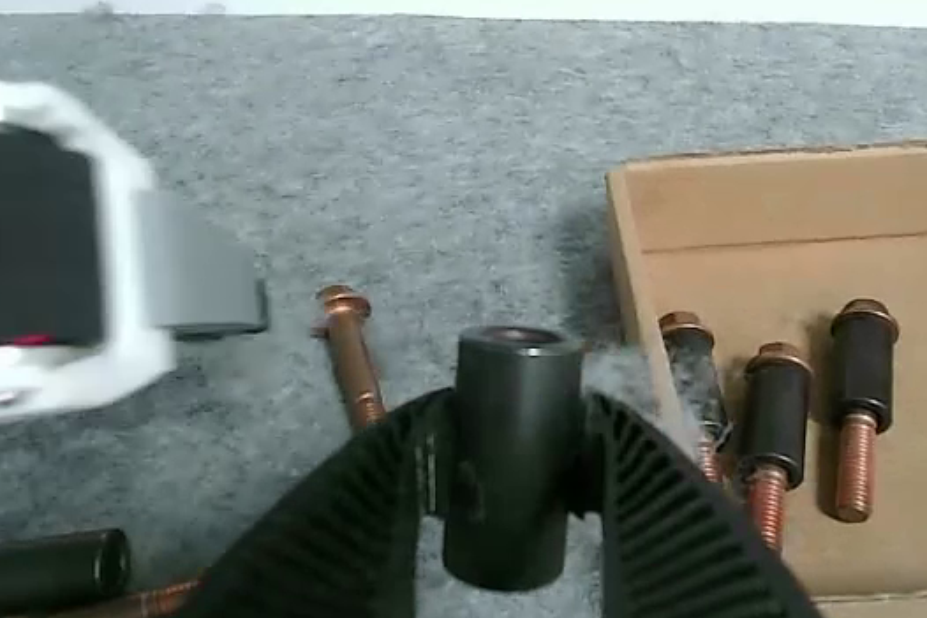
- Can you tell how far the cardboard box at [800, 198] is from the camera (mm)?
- 283 millimeters
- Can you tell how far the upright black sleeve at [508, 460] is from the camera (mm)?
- 117 millimeters
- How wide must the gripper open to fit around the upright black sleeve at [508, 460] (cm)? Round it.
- 2 centimeters
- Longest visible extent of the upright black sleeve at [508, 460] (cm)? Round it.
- 4 centimeters
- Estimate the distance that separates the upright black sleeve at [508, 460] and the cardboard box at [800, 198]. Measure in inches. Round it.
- 8 inches
